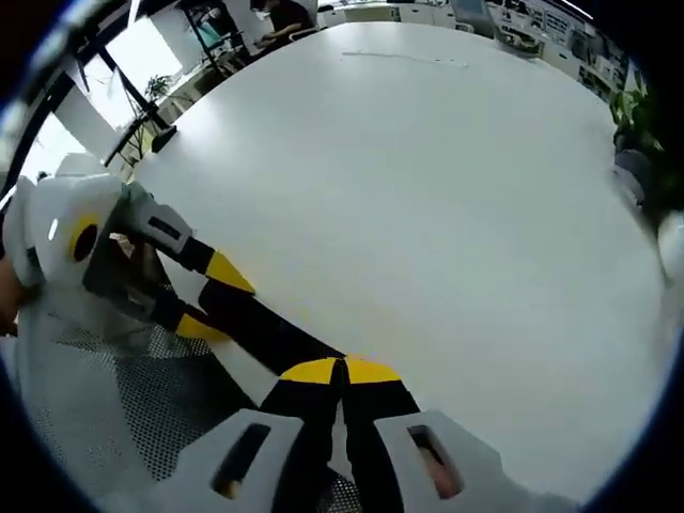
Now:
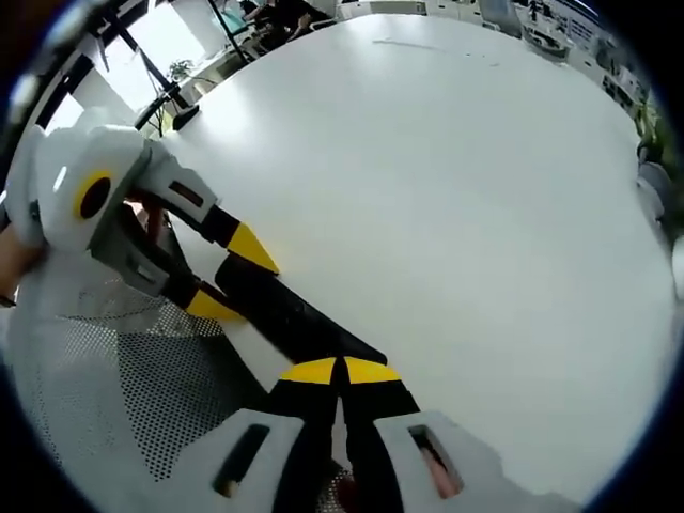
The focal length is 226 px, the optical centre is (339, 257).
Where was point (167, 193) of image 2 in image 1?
[147, 229]
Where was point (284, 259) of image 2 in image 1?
[262, 276]
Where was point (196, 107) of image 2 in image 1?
[173, 128]
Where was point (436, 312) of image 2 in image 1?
[409, 318]
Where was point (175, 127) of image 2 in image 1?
[154, 149]
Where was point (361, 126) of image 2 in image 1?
[331, 140]
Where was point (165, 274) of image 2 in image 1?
[152, 300]
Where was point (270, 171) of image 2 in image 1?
[246, 191]
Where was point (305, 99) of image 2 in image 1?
[277, 116]
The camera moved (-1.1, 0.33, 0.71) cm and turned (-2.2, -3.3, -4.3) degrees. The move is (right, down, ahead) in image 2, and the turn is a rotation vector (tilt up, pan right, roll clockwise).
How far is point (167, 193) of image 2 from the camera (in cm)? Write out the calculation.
Same point in image 1: (147, 229)
Lens distortion: too large to triangulate
Depth by eye ≈ 9.2 cm
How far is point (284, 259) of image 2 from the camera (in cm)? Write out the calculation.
Same point in image 1: (262, 276)
Lens distortion: small
Without the rotation = (262, 276) rotated by (2.2, 3.3, 4.3) degrees = (276, 262)
Shift in x = 276 - 284 = -8 px, too small to triangulate
Depth by eye ≈ 17.8 cm
